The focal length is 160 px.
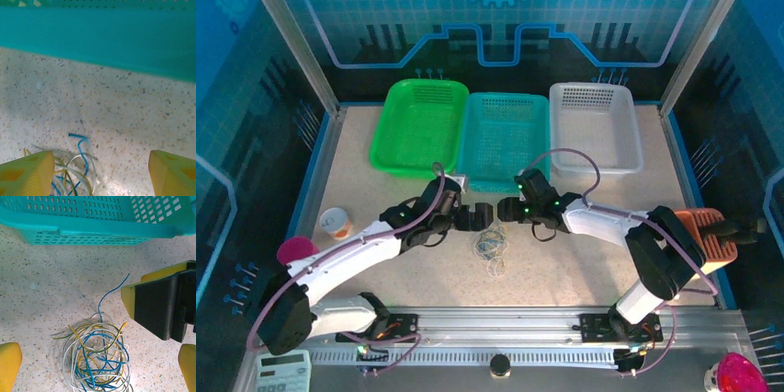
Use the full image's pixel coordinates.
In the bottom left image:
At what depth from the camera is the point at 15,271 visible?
0.211m

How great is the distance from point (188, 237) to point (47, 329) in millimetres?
369

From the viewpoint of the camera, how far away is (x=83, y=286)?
0.244 m

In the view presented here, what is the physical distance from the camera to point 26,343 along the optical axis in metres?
0.198

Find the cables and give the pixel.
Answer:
(97,359)

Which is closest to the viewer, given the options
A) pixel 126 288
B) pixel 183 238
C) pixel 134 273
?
pixel 126 288

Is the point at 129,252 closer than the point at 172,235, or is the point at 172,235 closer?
the point at 172,235

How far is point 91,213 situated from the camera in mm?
274

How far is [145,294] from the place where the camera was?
14.4cm

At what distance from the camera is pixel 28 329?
202mm

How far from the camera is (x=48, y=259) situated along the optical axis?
9.08 inches

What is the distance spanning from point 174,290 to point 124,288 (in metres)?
0.053

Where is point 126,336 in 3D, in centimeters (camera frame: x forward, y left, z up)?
(25.4, -4.6, -6.8)

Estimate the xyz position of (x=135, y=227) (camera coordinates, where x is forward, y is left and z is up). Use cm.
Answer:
(16.6, -4.0, 7.0)

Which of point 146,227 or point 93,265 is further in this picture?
point 93,265

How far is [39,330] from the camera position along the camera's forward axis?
0.207m

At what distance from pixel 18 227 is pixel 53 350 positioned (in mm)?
154

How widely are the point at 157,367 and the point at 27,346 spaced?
20.9 centimetres
